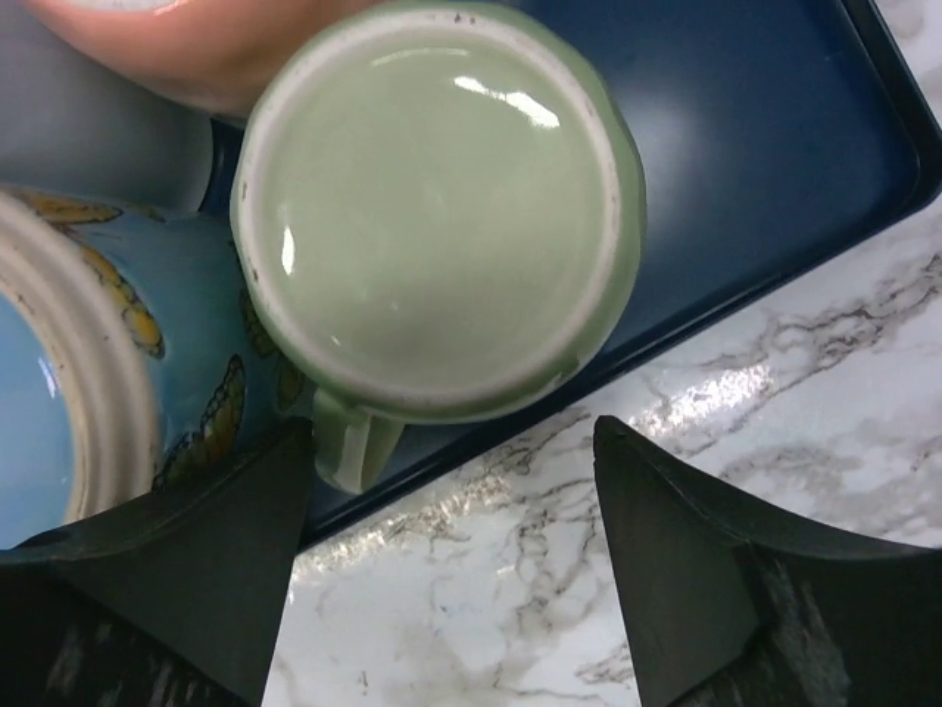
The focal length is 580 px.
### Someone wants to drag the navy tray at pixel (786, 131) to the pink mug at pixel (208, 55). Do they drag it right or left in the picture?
left

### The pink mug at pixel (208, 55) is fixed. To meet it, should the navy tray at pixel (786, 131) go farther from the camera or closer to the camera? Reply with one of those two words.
closer

